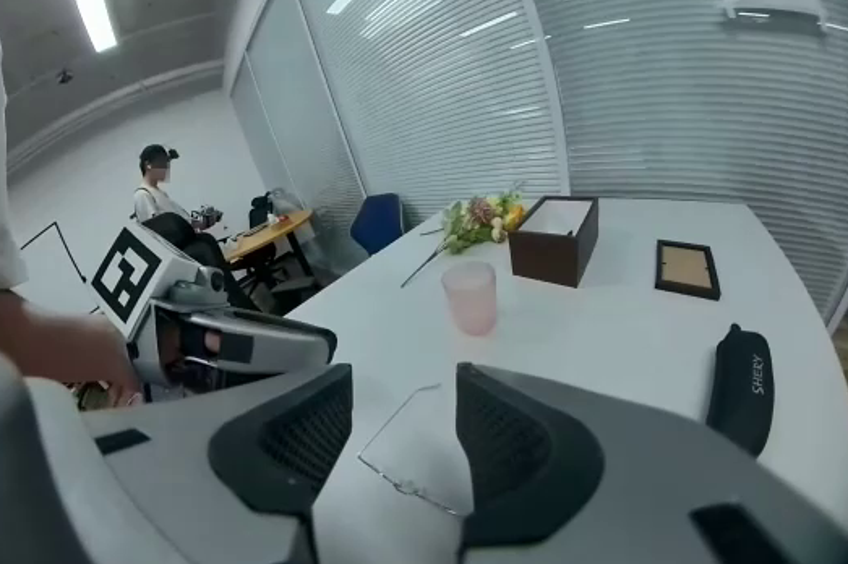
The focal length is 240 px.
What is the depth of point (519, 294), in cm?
40.4
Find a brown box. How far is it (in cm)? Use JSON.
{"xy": [545, 256], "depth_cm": 38.5}
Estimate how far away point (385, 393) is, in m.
0.314
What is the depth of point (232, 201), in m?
2.801
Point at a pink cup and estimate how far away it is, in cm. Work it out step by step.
Pixel: (477, 315)
Endpoints: (468, 261), (468, 333)
Apparent span = 333 - 261 = 72 px
True span ≈ 10.8 cm
Depth = focal length * true span / apparent span = 240 * 10.8 / 72 = 36.0 cm
